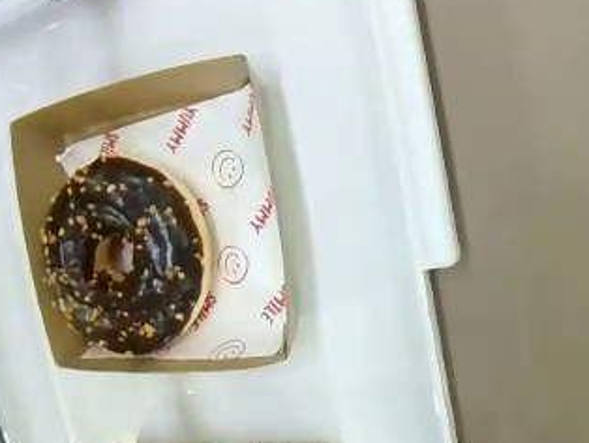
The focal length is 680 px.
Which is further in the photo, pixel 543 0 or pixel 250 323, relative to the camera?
pixel 250 323

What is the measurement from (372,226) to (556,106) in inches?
3.71

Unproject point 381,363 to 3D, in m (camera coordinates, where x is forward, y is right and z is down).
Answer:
(0.301, 0.039, 0.064)

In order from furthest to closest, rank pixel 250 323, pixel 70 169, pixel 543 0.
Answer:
pixel 70 169, pixel 250 323, pixel 543 0

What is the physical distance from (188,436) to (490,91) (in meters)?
0.231

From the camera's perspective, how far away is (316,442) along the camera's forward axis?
12.56 inches

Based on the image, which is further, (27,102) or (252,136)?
(27,102)

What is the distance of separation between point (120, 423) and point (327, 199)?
0.179m

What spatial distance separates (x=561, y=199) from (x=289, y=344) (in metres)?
0.137

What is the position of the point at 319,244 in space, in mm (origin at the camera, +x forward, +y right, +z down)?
(305, 11, 10)

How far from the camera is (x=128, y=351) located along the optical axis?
0.323 metres

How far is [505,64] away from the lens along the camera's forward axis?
26.9cm

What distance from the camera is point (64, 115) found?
0.326 meters

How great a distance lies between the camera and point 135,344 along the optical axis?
1.052ft

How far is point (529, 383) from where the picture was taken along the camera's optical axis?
0.920ft

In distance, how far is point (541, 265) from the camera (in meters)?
0.273

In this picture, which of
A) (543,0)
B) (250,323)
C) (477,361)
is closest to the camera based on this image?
(543,0)

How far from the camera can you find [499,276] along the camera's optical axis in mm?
281

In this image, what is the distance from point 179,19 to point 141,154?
70mm

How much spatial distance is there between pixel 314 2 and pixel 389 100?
6.2 cm

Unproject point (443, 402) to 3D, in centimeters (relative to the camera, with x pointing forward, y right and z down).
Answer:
(27.7, 6.2, 7.7)

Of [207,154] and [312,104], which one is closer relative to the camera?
[312,104]

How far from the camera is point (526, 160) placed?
27.1 centimetres
